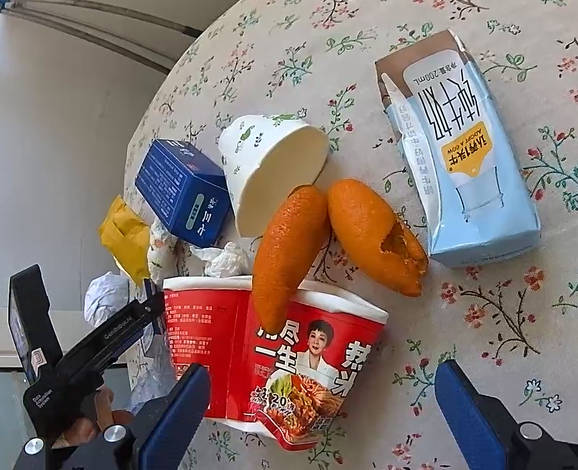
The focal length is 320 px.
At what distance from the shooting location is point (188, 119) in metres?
0.345

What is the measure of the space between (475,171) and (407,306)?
7.9 cm

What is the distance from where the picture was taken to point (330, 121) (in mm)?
216

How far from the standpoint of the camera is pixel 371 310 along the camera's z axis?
14.7 cm

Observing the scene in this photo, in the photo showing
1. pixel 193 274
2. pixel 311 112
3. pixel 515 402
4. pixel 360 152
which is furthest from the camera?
pixel 193 274

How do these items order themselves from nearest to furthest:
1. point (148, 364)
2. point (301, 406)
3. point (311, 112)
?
point (301, 406) → point (311, 112) → point (148, 364)

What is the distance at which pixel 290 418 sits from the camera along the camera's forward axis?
0.501 feet

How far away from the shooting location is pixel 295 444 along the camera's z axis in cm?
14.0

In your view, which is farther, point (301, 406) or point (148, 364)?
point (148, 364)

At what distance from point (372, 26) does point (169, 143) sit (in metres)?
0.221

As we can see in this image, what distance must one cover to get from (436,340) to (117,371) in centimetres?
46.3

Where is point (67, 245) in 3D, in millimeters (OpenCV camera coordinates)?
(-432, 2, 517)

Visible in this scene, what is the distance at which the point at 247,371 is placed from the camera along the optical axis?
184 mm

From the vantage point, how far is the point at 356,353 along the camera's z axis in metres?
0.144

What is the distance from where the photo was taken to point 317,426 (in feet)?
0.464

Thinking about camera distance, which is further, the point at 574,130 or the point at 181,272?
the point at 181,272

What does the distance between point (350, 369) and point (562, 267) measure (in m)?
0.116

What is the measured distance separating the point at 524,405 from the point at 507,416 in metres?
0.071

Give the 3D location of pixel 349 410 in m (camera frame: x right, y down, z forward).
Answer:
(0.034, 0.104, 0.168)

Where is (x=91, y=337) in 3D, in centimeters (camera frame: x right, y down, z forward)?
(-14.0, 6.5, 18.5)

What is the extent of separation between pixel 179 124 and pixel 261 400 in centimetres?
31.8

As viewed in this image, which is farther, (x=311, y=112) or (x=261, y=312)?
(x=311, y=112)

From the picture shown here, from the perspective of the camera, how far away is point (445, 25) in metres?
0.168
